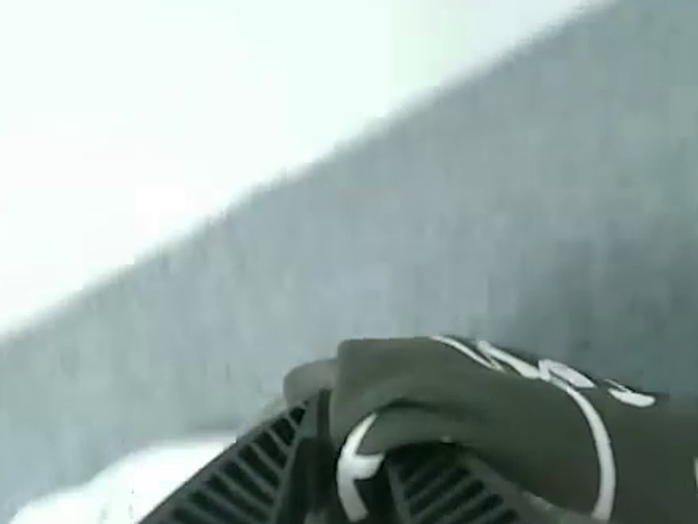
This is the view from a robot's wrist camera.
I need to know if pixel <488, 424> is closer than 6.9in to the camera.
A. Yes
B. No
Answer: A. Yes
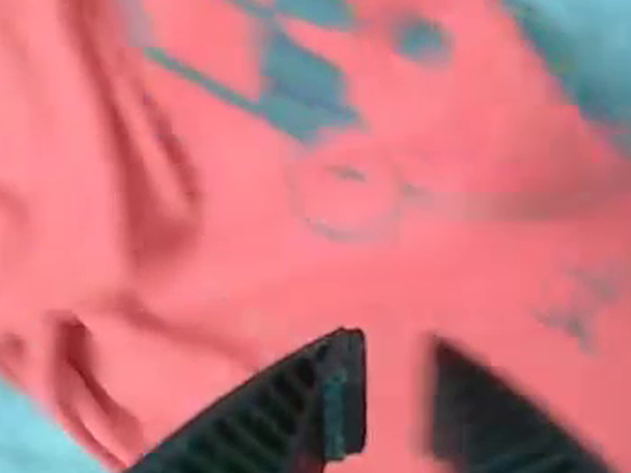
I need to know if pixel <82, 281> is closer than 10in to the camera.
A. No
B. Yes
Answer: B. Yes
